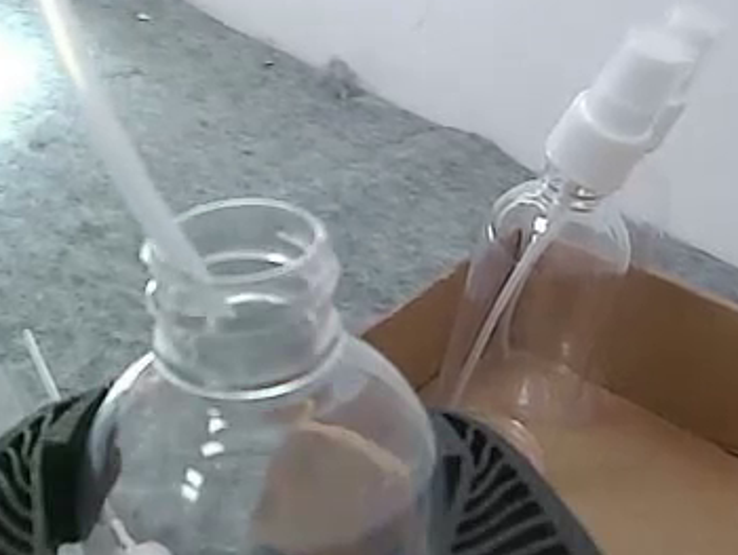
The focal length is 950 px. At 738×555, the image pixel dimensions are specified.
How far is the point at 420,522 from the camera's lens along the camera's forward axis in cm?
11.4

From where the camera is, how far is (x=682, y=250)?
1.744ft

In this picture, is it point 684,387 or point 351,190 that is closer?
point 684,387

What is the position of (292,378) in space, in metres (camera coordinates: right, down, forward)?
(-0.009, 0.012, 0.109)

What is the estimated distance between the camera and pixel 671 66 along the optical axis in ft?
0.813

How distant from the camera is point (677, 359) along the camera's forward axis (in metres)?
0.361

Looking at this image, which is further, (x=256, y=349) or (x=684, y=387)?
(x=684, y=387)

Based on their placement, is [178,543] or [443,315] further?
[443,315]

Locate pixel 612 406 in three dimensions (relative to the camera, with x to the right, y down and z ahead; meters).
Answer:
(0.091, 0.048, 0.373)

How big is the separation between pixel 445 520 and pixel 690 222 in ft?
1.519

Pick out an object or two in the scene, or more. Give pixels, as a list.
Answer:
- clear bottle (258, 450)

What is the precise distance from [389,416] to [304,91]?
50.4cm

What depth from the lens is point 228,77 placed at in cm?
59.9

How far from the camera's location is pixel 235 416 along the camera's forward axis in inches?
4.34

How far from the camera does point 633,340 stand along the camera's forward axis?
1.206ft

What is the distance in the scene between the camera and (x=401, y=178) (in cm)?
52.6

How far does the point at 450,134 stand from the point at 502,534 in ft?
1.642
